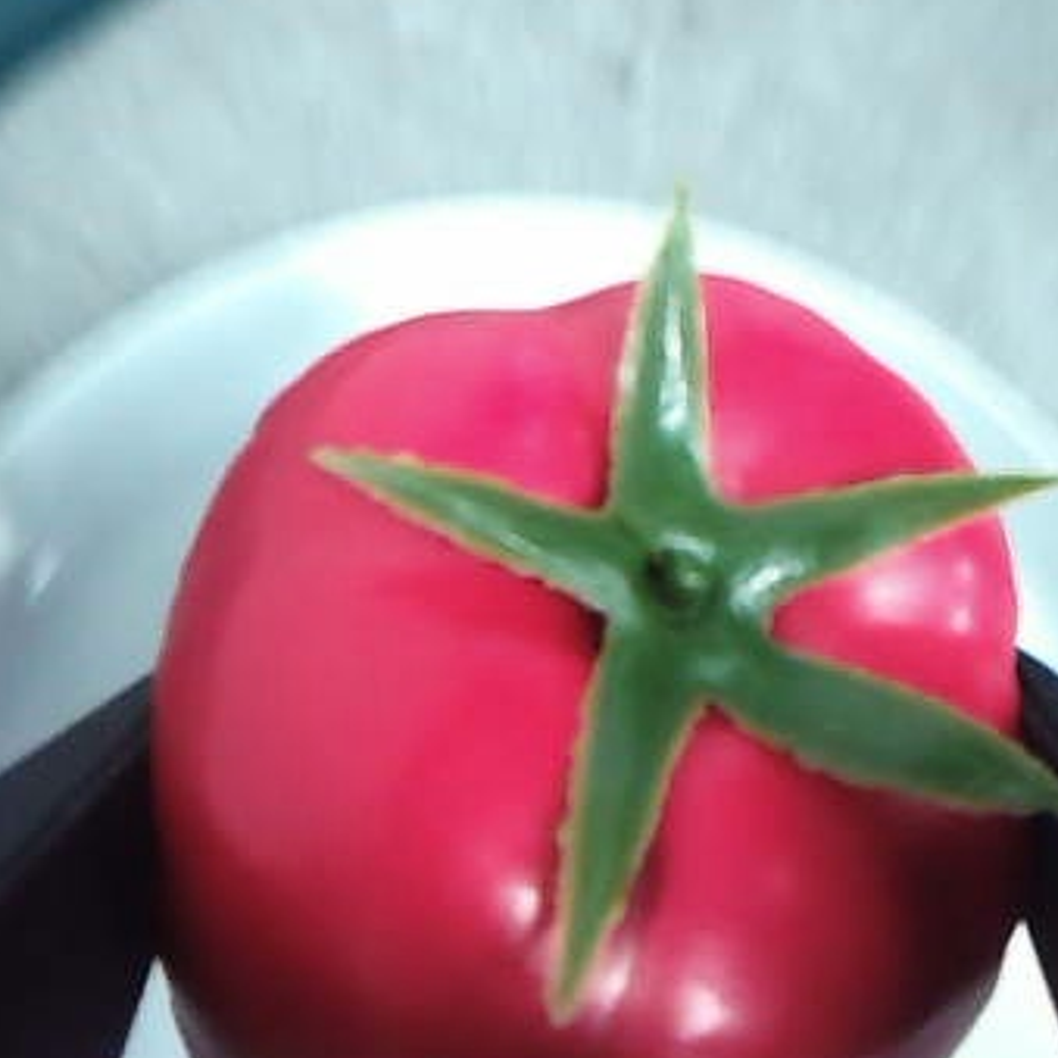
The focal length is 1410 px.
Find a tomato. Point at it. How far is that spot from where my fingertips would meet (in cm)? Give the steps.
Where the fingertips would meet: pixel (609, 697), depth ≈ 12.3 cm
Tomato: pixel (591, 775), depth ≈ 10.1 cm
Forward = object depth - fingertip depth = 10.1 - 12.3 = -2.2 cm
Right of the fingertips ≈ -0.1 cm
Down from the fingertips ≈ 0.0 cm
Total distance = sqrt(forward^2 + right^2 + down^2) = sqrt((-2.2)^2 + (-0.1)^2 + 0.0^2) = 2.2 cm
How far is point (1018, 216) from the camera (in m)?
0.272
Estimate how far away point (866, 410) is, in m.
0.126
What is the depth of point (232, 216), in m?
0.238
